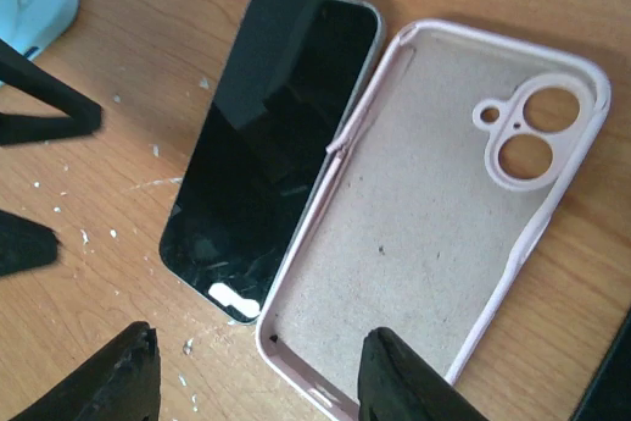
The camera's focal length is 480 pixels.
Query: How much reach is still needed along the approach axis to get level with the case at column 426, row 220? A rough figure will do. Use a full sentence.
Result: The remaining forward travel before the fingers are even with the case at column 426, row 220 is 8 cm.
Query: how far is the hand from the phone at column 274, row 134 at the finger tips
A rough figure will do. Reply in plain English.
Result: Distance from the fingertips to the phone at column 274, row 134: 13 cm.
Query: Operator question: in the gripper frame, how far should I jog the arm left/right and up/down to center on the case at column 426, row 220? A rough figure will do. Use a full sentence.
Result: The alignment correction needed for the case at column 426, row 220 in the gripper frame is 6 cm to the right and 2 cm down.
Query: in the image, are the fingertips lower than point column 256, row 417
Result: No.
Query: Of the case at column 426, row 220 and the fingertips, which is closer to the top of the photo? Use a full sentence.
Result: The case at column 426, row 220 is closer to the top edge than the fingertips.
